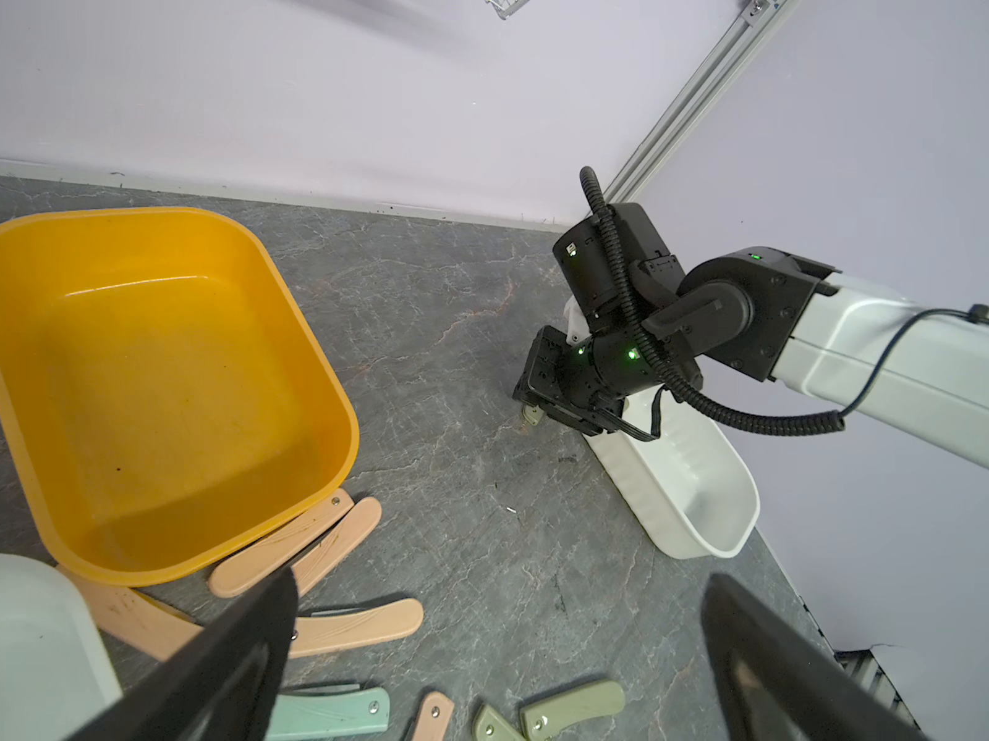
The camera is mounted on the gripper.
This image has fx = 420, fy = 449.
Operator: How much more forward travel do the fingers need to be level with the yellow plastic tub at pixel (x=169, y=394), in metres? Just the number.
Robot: 0.208
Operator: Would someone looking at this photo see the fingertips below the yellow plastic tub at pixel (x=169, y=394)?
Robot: yes
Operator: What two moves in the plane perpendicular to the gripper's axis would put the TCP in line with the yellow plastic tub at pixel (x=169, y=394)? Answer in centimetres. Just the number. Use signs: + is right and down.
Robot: -23.8, 7.2
